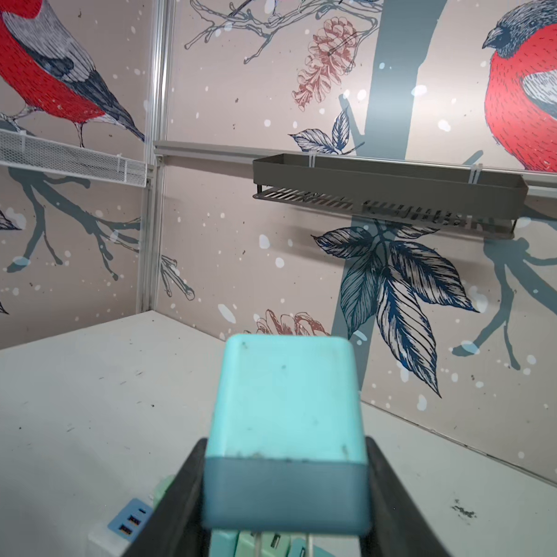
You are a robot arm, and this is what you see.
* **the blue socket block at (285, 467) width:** 0.039 metres
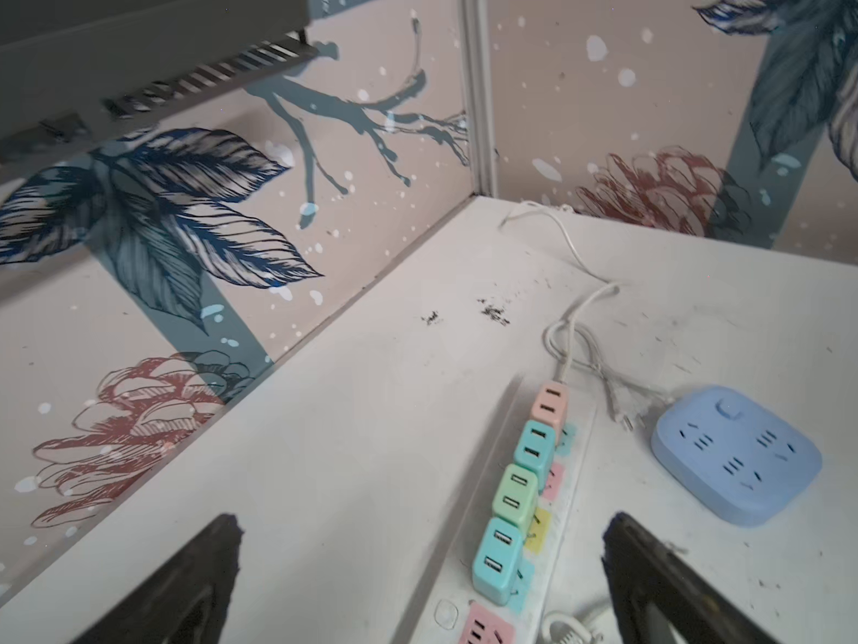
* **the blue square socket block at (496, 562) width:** 0.028 metres
